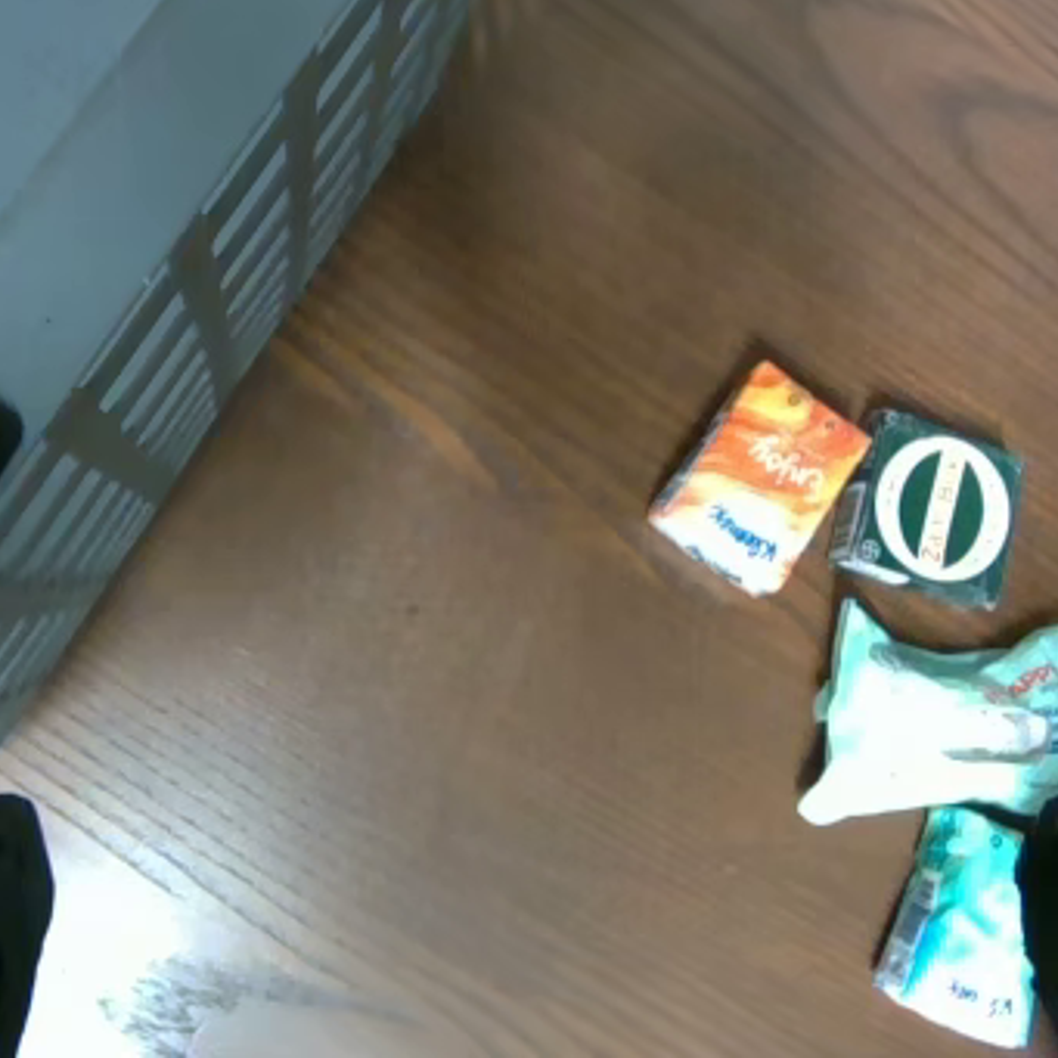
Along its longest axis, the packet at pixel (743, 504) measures 74mm.
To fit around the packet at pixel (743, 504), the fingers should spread 51mm.
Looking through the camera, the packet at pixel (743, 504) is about 368mm away.
